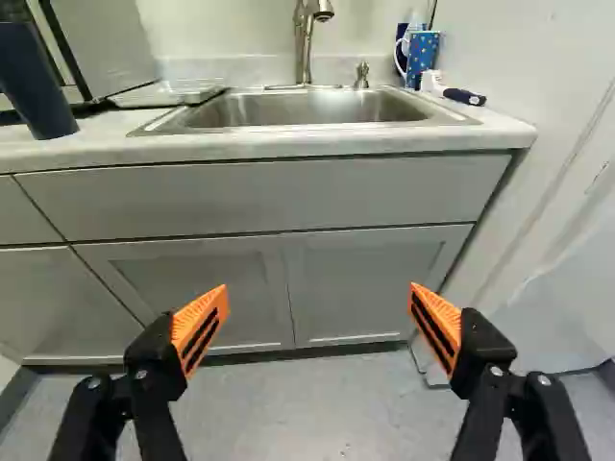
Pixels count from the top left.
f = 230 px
The distance from the dotted blue cup seen at (x=423, y=57) to the steel sink seen at (x=299, y=109) is 40.7 cm.
The distance from the brush seen at (x=463, y=96) to the faucet seen at (x=305, y=43) is 46.4 cm.
The distance from point (x=216, y=88) to point (x=322, y=356) is 96.6 cm.
The distance from point (x=369, y=352) to point (x=279, y=339) is 36.6 cm.
The distance from point (x=349, y=250) to point (x=523, y=34) is 53.7 cm.
The picture puts the faucet seen at (x=305, y=43) at a depth of 66.1 cm.
As far as I can tell, the dotted blue cup seen at (x=423, y=57) is 68.2 cm from the camera.
Out of the steel sink seen at (x=299, y=109) and the brush seen at (x=463, y=96), closest to the camera is the brush.
